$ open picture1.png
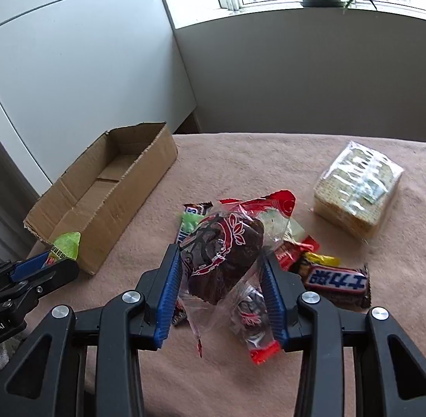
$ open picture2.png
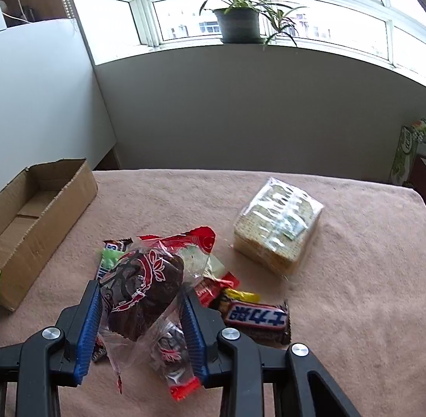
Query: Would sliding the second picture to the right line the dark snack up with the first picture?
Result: yes
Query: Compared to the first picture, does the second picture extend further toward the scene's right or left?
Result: right
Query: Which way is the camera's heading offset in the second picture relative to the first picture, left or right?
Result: right
